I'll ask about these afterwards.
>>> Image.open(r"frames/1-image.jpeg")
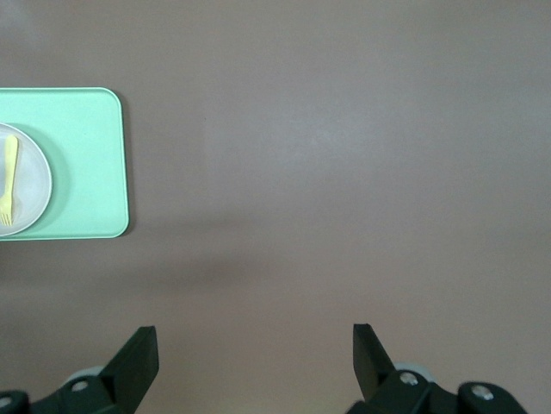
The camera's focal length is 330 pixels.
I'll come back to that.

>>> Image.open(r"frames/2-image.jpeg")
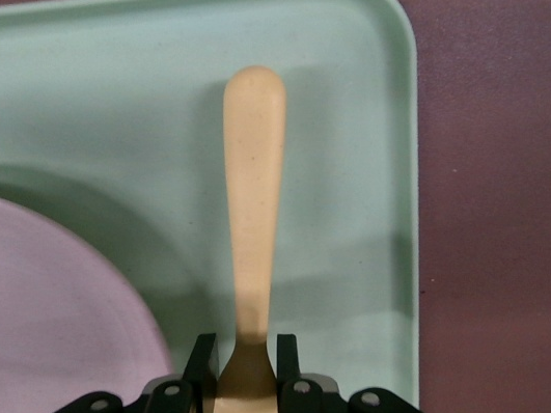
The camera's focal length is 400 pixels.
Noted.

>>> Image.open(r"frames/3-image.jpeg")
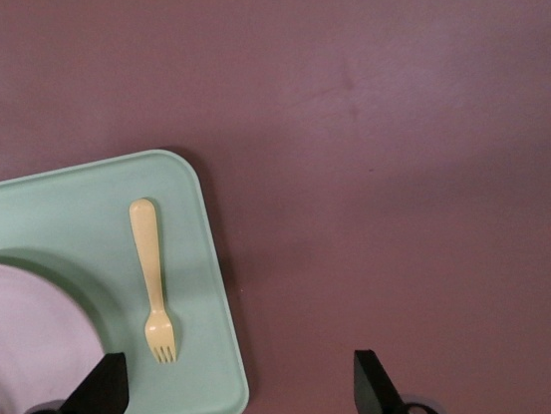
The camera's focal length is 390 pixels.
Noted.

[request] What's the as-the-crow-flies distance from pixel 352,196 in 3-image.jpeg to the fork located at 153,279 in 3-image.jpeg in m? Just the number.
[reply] 0.191
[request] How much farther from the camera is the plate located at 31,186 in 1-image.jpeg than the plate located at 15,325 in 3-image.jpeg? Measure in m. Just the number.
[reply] 0.246
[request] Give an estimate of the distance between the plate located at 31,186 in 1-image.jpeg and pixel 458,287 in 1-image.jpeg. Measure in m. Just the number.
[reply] 0.826
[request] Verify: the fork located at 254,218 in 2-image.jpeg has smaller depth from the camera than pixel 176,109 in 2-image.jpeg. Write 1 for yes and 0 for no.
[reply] 1
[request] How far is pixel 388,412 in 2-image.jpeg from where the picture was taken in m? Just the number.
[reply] 0.103
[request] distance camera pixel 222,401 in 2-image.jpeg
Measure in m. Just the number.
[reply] 0.146
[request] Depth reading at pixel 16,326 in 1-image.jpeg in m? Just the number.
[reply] 0.623
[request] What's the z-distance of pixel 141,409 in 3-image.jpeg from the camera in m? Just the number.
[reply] 0.368
